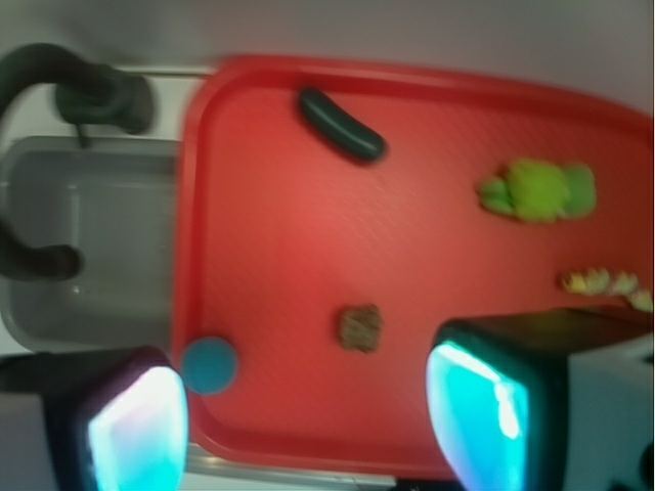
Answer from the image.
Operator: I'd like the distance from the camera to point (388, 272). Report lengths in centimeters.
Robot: 24.2 centimeters
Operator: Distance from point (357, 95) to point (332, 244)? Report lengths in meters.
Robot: 0.104 meters
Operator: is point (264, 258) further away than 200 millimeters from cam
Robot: Yes
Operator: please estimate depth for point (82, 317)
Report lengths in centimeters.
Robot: 25.3 centimeters
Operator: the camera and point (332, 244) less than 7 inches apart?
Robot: No
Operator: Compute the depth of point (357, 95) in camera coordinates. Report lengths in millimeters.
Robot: 229 millimeters
